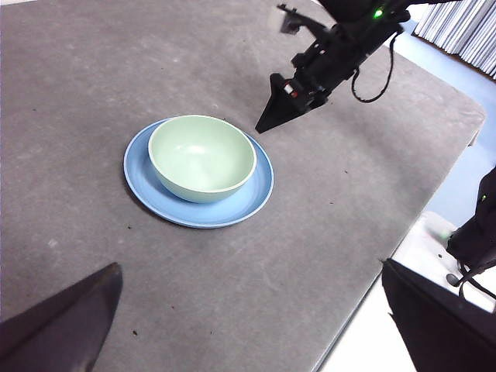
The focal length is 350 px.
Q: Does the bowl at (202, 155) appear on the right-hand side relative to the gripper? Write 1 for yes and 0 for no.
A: 0
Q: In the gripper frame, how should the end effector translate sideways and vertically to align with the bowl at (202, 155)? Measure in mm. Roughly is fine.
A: left: 76 millimeters; down: 66 millimeters
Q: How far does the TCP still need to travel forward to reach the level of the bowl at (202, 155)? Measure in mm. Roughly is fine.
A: 391 millimeters
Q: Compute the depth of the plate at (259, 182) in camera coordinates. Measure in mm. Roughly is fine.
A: 501 millimeters
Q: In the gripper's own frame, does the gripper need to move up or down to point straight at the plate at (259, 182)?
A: down
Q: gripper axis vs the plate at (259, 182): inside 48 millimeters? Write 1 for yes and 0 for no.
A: 0
